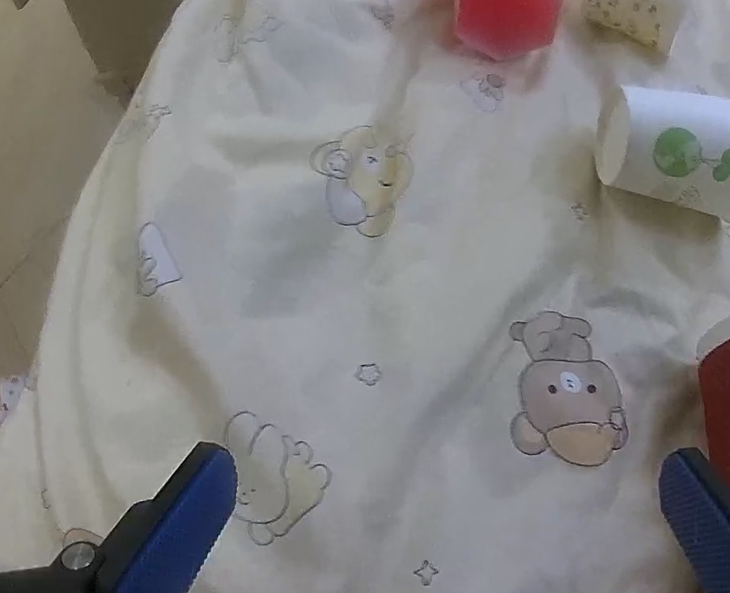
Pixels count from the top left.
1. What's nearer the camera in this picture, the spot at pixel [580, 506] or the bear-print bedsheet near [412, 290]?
The spot at pixel [580, 506].
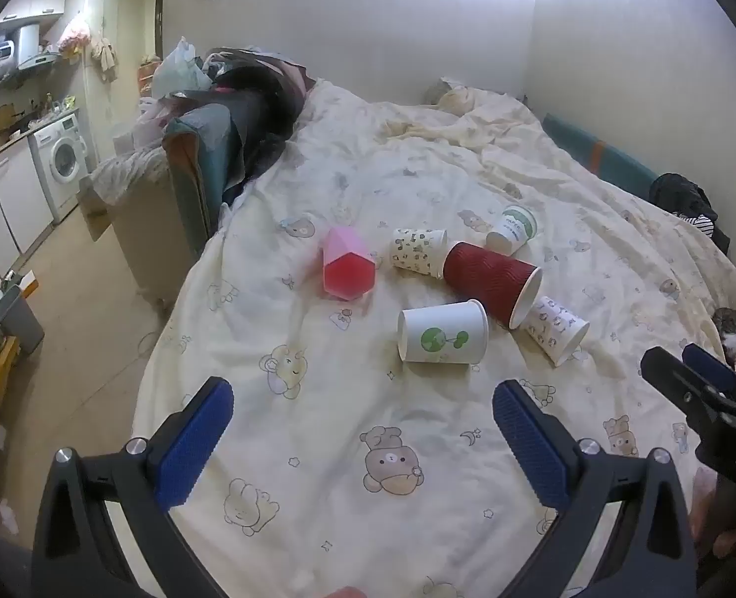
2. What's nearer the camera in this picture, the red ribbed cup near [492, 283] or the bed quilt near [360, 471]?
The bed quilt.
